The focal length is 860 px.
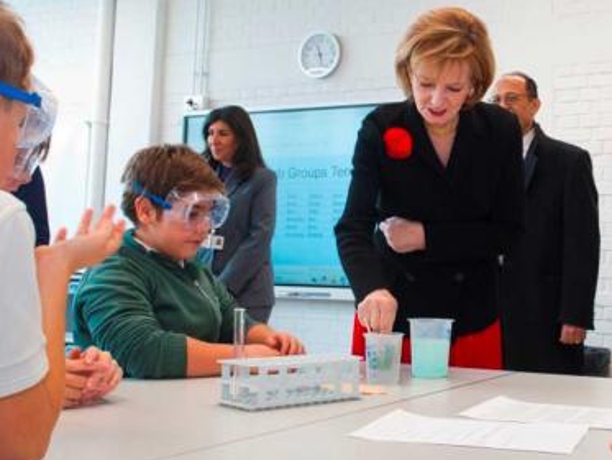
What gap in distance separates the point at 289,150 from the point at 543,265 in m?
2.35

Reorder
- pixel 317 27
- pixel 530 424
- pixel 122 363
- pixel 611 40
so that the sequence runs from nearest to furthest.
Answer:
pixel 530 424
pixel 122 363
pixel 611 40
pixel 317 27

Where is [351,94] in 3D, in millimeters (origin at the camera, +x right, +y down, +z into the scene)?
(269, -791, 4984)

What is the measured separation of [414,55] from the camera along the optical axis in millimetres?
1980

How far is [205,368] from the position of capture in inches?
72.6

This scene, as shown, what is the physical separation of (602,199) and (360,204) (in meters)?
2.51

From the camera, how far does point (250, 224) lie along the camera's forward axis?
3444 mm

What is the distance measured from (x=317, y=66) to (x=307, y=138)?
45cm

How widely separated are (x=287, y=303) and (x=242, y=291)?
1.70 m

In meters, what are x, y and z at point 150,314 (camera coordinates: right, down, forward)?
(-0.32, 0.18, 1.85)

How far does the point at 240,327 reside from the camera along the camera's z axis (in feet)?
5.76

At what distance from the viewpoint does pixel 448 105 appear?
2003 mm

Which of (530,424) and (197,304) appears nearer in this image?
(530,424)

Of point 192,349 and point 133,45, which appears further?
point 133,45

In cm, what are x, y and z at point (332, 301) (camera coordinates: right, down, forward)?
(15, 41, 495)

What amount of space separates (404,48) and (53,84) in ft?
15.3

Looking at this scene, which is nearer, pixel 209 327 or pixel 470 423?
pixel 470 423

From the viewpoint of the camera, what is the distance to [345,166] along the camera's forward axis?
494 cm

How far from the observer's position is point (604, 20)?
4.23 metres

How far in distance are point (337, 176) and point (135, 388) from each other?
337 cm

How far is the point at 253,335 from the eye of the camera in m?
2.11

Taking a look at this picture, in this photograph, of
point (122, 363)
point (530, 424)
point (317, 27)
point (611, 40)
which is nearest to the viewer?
point (530, 424)

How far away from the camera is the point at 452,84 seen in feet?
6.48
